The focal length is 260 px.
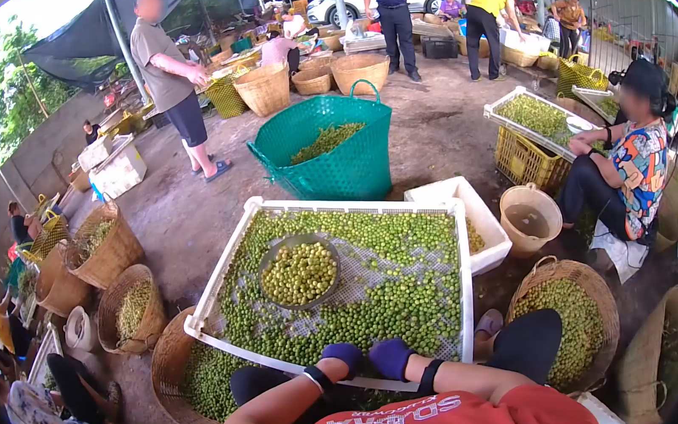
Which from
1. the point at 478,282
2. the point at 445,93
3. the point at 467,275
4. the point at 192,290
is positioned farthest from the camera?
the point at 445,93

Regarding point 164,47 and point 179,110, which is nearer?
point 164,47

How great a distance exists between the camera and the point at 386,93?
2321mm

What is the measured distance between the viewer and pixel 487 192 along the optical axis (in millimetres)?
1285

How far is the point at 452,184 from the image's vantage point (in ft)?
3.858

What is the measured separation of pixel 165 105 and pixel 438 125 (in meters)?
1.970

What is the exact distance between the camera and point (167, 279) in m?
1.276

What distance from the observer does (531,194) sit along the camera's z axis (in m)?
0.967

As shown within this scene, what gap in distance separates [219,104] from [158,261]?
2107 millimetres

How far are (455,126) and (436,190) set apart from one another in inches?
36.53

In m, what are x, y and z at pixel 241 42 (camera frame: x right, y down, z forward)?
(-3.537, -6.056, 7.418)

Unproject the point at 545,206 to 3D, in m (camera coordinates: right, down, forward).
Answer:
(0.959, -0.007, 0.926)

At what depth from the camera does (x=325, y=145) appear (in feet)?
4.765

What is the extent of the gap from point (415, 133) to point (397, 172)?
1.468 ft

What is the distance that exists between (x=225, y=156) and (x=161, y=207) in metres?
0.711

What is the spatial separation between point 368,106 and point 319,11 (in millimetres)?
5951

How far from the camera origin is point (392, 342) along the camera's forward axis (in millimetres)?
516

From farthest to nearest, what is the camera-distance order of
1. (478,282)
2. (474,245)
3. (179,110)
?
(179,110) → (474,245) → (478,282)

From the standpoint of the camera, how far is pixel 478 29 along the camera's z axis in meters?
1.746

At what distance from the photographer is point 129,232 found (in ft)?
4.238

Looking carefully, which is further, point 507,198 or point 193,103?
point 193,103

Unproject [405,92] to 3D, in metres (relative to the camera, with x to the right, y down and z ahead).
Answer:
(0.639, -1.136, 2.252)

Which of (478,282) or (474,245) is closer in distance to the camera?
(478,282)
